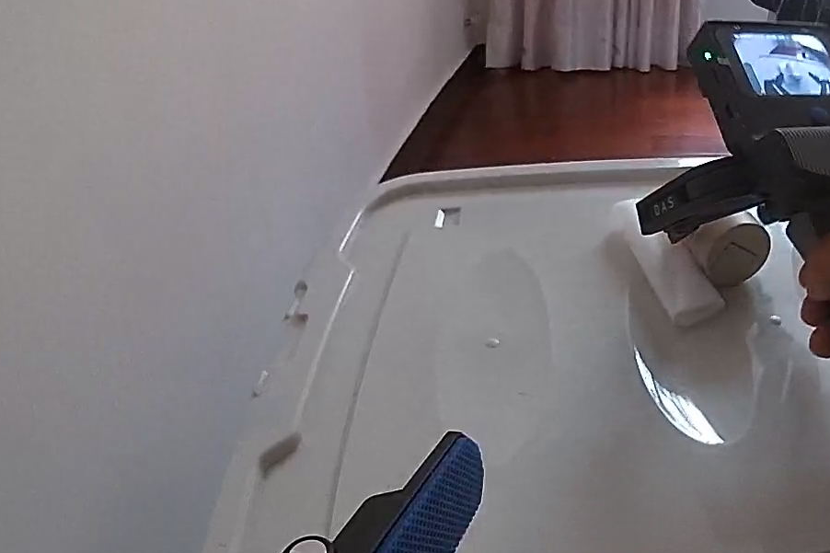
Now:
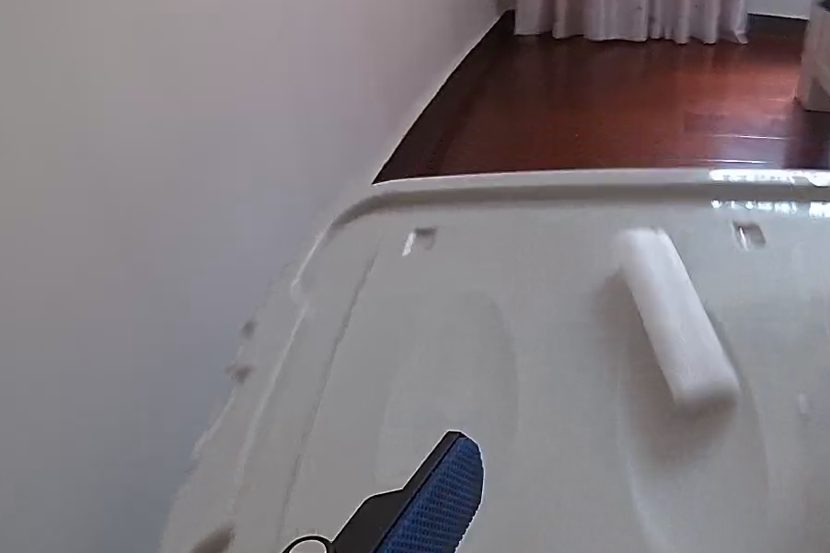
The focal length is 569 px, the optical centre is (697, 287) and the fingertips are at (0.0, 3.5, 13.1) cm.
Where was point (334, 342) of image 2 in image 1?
[380, 300]
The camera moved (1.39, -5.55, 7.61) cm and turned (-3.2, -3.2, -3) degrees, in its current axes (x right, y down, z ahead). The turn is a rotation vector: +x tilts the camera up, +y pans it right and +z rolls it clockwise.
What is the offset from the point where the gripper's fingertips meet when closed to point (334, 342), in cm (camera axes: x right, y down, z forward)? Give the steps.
In image 1: (380, 300)
Lens distortion: too large to triangulate
Estimated depth ≈ 27.4 cm
Right of the camera ≈ -20.6 cm
Down from the camera ≈ 3.1 cm
Offset = (right, down, depth) − fingertips = (-20.6, 3.1, 27.4) − (0.0, 3.5, 13.1) = (-20.6, -0.4, 14.3) cm
Would the fingertips close on that exact spot? no
